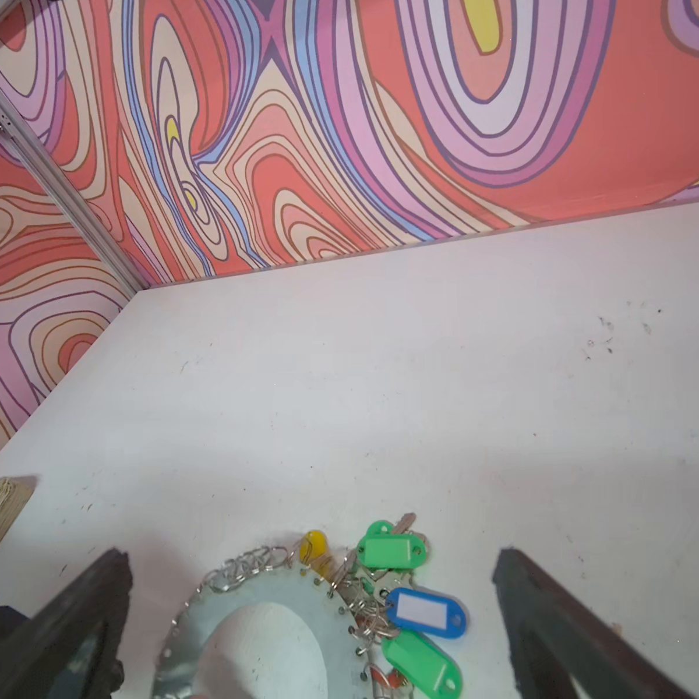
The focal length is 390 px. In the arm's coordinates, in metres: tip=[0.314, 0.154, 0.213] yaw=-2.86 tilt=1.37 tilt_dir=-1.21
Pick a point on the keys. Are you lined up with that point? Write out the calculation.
Keys: pixel (394, 551)
Spot straight below the gripper: below the image
Offset right in the image ≈ -0.015 m
Offset up in the image ≈ 0.094 m
Image right, in the arm's axes = (cos(yaw), sin(yaw)) = (cos(-2.86), sin(-2.86)) = (-0.961, -0.278)
Image up, in the arm's axes = (-sin(yaw), cos(yaw)) = (0.278, -0.961)
Move = offset right × image right + offset up × image up = -0.015 × (-0.961, -0.278) + 0.094 × (0.278, -0.961) = (0.041, -0.086) m
New position = tip + move = (0.314, 0.154) + (0.041, -0.086) = (0.355, 0.068) m
Distance to move = √(0.041² + (-0.086)²) = 0.095 m
Lined up (within 0.02 m)? 0.095 ≥ 0.02, so no
